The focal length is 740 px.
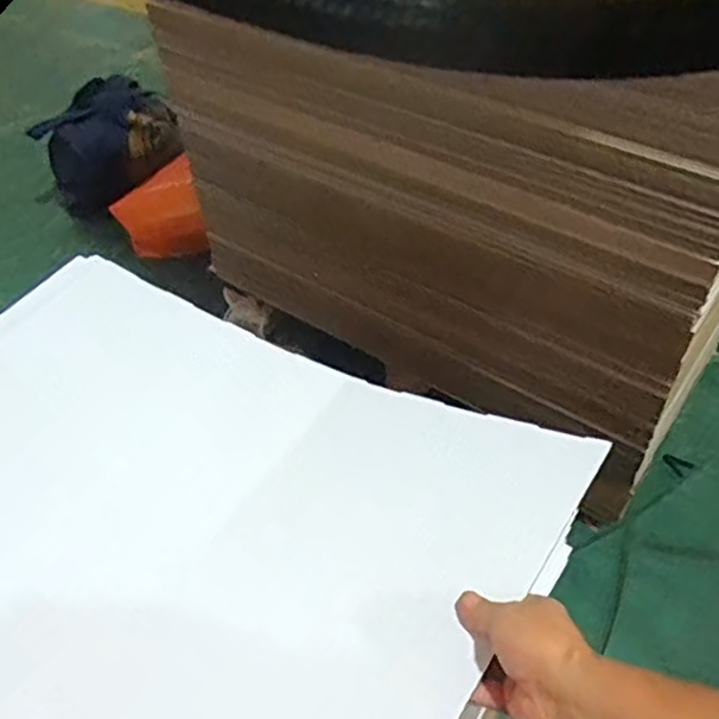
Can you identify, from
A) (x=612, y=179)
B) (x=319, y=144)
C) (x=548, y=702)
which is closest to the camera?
(x=548, y=702)

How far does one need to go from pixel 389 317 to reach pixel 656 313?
398mm

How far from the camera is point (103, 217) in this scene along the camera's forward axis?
1.518m

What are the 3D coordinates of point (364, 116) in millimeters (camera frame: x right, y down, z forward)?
(6, -268, 816)

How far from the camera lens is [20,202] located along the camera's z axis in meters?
1.551

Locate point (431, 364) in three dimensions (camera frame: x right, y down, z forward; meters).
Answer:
(0.101, 0.007, 1.039)

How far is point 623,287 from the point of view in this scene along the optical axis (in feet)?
2.424

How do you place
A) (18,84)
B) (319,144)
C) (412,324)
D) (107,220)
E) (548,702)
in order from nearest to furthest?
(548,702), (319,144), (412,324), (107,220), (18,84)

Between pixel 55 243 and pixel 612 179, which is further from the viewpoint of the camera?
pixel 55 243

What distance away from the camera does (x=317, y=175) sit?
0.945 meters

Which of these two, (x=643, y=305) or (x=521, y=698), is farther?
(x=643, y=305)

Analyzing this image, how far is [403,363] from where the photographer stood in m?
1.080

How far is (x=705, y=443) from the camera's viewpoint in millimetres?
1128

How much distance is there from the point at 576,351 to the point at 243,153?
0.519 metres

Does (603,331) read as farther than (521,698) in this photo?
Yes

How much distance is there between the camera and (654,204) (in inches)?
26.10

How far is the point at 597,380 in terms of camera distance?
33.81 inches

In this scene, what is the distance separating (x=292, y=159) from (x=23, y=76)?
51.52 inches

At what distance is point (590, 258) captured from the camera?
743 mm

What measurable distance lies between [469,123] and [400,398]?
28.4 centimetres

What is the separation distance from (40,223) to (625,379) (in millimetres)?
1228

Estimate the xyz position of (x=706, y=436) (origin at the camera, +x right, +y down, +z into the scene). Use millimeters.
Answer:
(534, 118, 1137)

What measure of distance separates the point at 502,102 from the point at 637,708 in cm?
53.1
